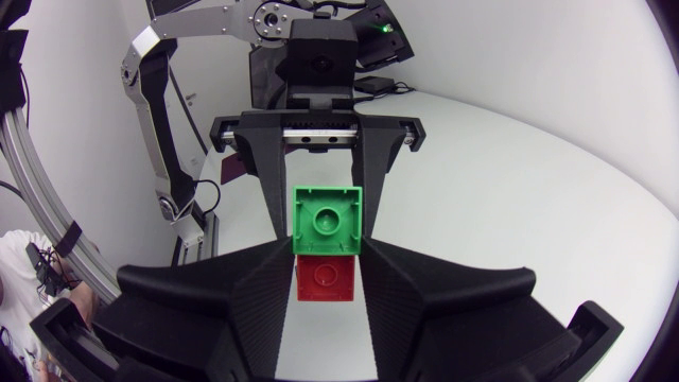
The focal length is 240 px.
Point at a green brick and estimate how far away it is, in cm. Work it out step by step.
Pixel: (326, 206)
Edge pixels: (326, 255), (327, 187)
Size in the image = sqrt((327 - 326)^2 + (255 - 187)^2) = 68 px
Actual size ≈ 3.2 cm
Distance from the camera = focal length * actual size / size in the image = 240 * 3.2 / 68 = 11.3 cm
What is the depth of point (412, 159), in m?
0.544
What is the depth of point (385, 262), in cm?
6.5
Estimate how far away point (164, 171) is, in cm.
35.9
